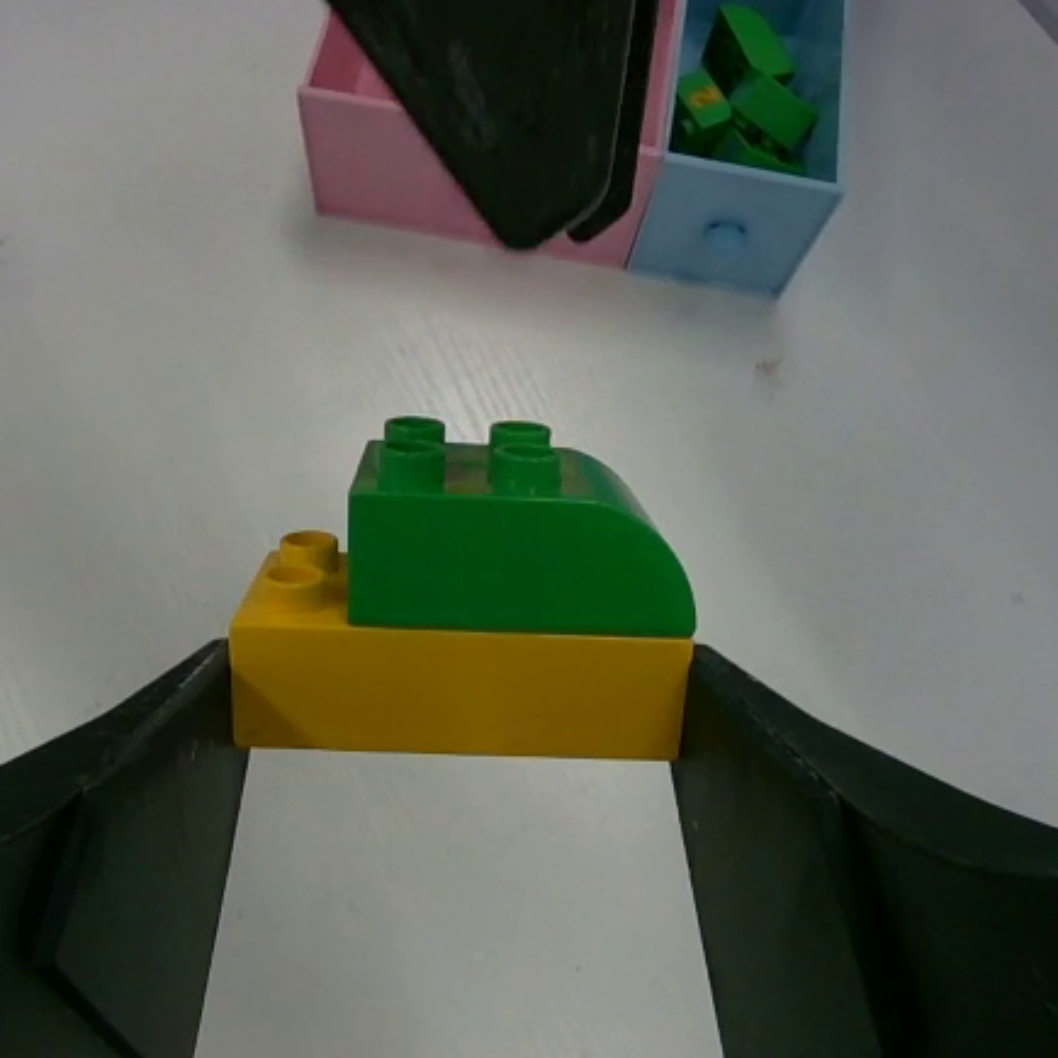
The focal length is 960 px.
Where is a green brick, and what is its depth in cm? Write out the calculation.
Location: (526, 538)
Edges: (348, 521), (656, 533)
Span in the image = sqrt((656 - 348)**2 + (533 - 521)**2) = 308 px
True span ~ 4.1 cm
Depth = focal length * true span / span in the image = 960 * 4.1 / 308 = 12.8 cm
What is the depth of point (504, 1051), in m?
0.328
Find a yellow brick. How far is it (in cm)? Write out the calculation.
Location: (322, 679)
Edges: (229, 637), (688, 658)
Span in the image = sqrt((688 - 229)**2 + (658 - 637)**2) = 459 px
True span ~ 6.2 cm
Depth = focal length * true span / span in the image = 960 * 6.2 / 459 = 13.0 cm
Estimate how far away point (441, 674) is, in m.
0.131
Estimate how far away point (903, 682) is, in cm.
38.2
